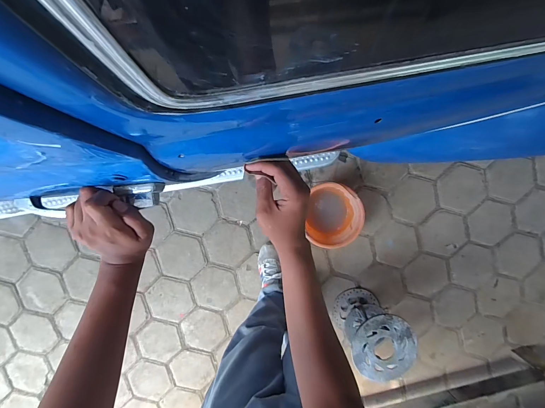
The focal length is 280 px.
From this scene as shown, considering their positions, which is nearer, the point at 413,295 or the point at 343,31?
the point at 413,295

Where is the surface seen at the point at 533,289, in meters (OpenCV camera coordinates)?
(1.139, 0.375, 1.221)

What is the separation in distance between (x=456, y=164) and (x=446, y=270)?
0.460 meters

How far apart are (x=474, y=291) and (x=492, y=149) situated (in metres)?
0.844

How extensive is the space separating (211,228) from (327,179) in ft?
1.730

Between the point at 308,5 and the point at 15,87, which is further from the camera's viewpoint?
the point at 308,5

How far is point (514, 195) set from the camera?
1.191 metres

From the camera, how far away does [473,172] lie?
1155 mm

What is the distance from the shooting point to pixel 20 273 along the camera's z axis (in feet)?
3.905

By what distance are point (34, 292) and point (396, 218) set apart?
1.585 m

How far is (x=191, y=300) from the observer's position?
3.992 feet

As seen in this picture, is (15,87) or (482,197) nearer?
(15,87)

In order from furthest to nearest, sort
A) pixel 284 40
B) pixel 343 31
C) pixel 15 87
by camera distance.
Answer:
pixel 343 31, pixel 284 40, pixel 15 87

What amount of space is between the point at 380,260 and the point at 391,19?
3.671 ft

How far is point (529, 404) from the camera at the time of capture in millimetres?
1292

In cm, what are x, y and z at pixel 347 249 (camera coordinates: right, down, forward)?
(32.6, 20.0, 122.2)

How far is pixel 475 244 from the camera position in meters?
1.196

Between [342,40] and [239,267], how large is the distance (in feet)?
3.911

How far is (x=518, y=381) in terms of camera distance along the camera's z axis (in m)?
1.119

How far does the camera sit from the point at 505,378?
3.775 ft

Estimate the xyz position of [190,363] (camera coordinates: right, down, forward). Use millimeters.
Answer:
(-365, 714, 1251)

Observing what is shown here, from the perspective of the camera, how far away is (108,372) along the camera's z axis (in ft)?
1.071

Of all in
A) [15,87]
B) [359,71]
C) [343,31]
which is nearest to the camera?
[15,87]
